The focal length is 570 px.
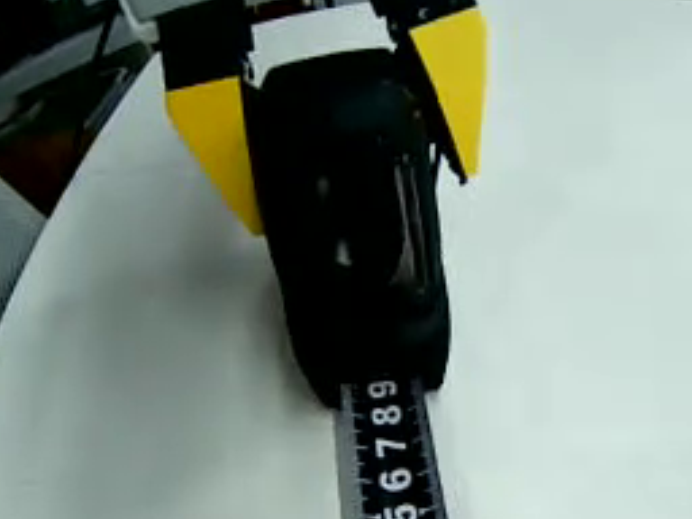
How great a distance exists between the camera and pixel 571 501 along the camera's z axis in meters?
0.133

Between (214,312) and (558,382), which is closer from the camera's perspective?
(558,382)

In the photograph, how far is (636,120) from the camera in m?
0.279

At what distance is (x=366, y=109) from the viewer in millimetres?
137

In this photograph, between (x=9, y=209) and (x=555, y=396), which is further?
(x=9, y=209)

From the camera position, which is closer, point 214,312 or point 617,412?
point 617,412

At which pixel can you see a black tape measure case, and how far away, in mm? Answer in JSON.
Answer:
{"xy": [352, 241], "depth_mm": 139}

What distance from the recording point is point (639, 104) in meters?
0.294

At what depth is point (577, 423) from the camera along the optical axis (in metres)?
0.151

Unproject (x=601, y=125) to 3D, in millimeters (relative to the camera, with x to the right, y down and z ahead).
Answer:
(129, -76, 276)

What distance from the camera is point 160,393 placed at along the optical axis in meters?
0.187

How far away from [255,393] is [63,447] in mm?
74

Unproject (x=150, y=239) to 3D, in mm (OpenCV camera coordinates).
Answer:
(-91, -13, 258)

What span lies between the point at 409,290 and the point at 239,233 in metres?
0.121

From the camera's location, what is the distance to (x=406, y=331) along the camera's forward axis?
150 millimetres

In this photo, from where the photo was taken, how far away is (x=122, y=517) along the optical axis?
0.153 metres

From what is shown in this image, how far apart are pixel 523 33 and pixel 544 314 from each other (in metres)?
0.286

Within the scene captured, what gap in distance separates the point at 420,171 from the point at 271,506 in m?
0.098
